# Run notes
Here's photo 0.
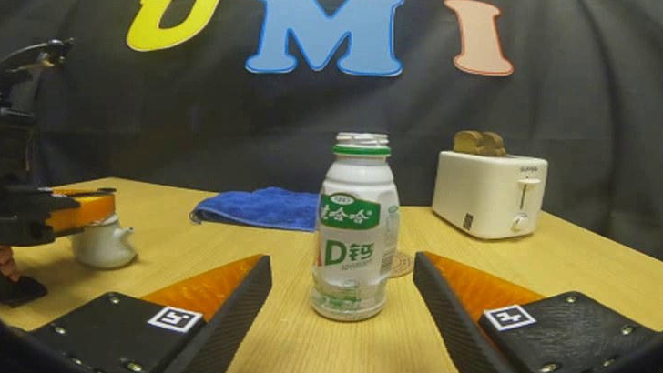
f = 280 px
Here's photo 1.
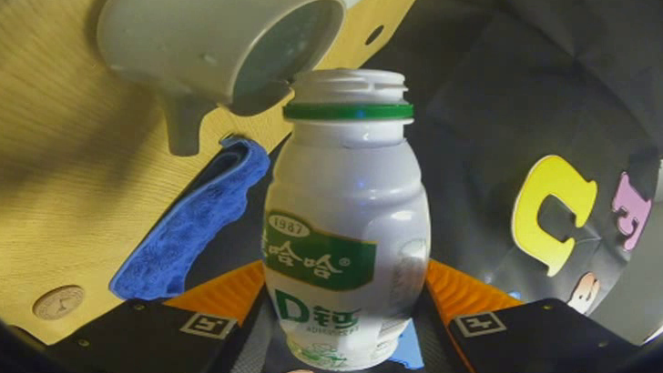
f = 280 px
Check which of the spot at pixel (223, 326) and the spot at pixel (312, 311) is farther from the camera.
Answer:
The spot at pixel (312, 311).
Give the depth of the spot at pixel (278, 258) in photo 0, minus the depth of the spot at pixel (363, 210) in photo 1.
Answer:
258 millimeters.
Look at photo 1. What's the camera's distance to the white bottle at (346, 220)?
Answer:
79 millimeters.
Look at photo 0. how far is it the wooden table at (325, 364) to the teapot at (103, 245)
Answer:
265 millimeters.
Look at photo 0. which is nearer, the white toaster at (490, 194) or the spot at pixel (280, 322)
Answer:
The spot at pixel (280, 322).
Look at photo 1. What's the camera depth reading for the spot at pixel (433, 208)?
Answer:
510 millimeters.
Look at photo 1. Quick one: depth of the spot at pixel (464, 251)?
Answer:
490 millimeters.
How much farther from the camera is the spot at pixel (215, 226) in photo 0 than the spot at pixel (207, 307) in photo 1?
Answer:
336 millimeters.
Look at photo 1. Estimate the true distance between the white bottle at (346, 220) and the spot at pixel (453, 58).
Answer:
645 millimeters.
